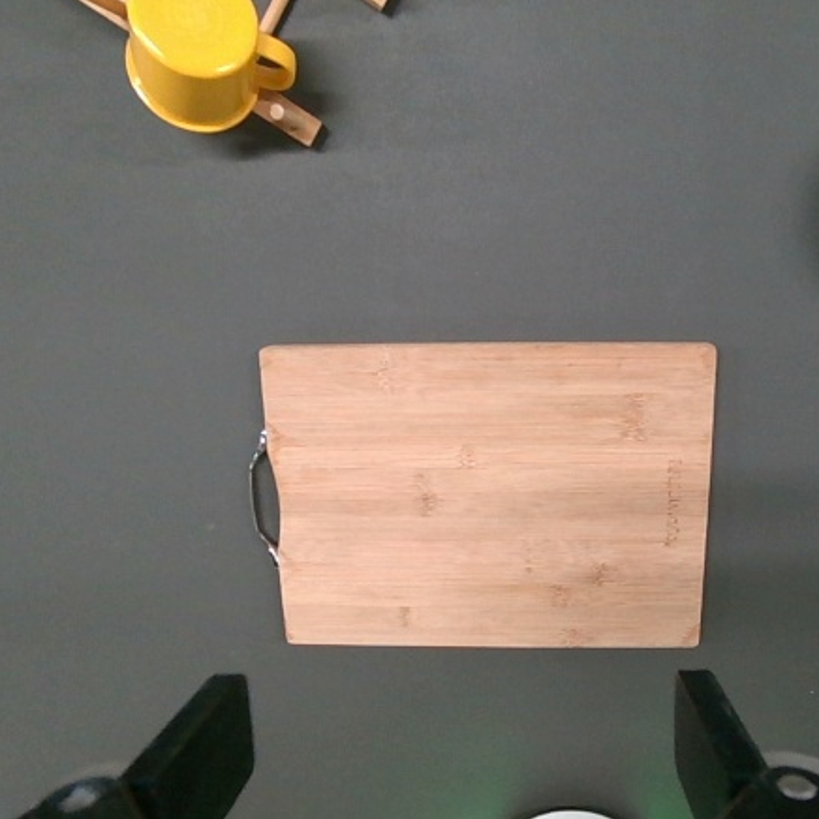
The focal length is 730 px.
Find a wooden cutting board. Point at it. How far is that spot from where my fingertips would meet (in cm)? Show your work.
Where the fingertips would meet: pixel (465, 719), depth ≈ 16.4 cm
Wooden cutting board: pixel (481, 493), depth ≈ 55.1 cm
Forward = object depth - fingertip depth = 55.1 - 16.4 = 38.7 cm
Right of the fingertips ≈ -1.2 cm
Down from the fingertips ≈ -2.5 cm
Straight-line distance = sqrt(forward^2 + right^2 + down^2) = sqrt(38.7^2 + (-1.2)^2 + (-2.5)^2) = 38.8 cm
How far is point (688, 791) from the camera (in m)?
0.140
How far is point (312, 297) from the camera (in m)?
0.530
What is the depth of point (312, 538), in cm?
56.6
